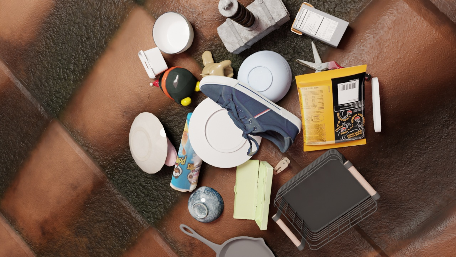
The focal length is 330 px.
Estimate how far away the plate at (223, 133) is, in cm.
90.8
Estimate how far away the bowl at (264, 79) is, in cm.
87.1
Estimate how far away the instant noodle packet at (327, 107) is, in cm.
81.8
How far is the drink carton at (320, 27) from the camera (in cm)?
82.0
